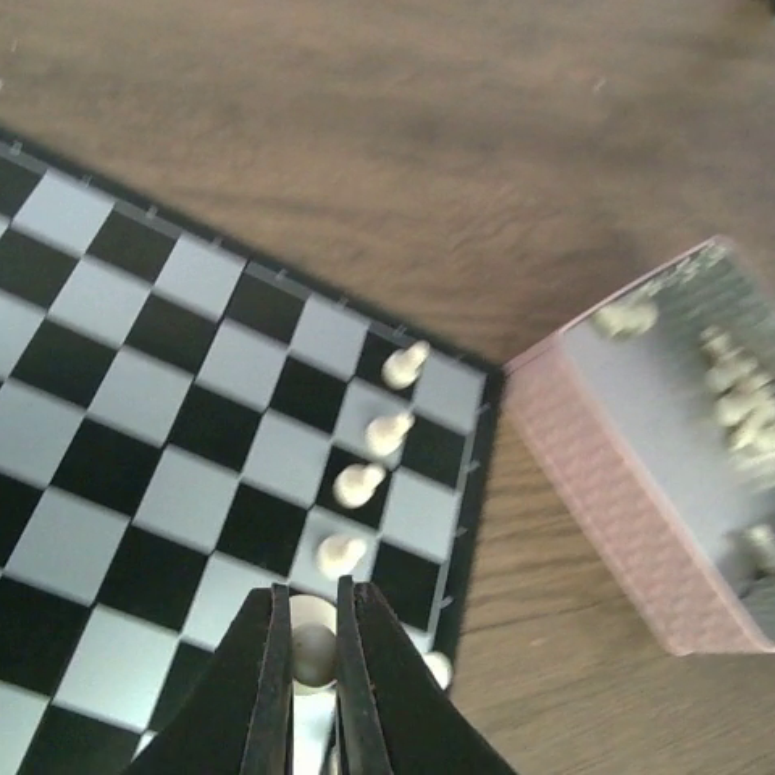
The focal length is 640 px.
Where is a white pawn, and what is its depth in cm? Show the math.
Location: (404, 364)
Edges: (387, 384), (427, 344)
Span in the image = sqrt((427 - 387)**2 + (384 - 344)**2) = 57 px
Physical span ~ 2.7 cm
Distance = focal length * physical span / span in the image = 640 * 2.7 / 57 = 30.3 cm
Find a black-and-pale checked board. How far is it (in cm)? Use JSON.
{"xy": [76, 415], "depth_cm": 24.0}
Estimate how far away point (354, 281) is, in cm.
33.0
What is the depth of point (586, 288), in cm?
38.9
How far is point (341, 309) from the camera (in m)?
0.30
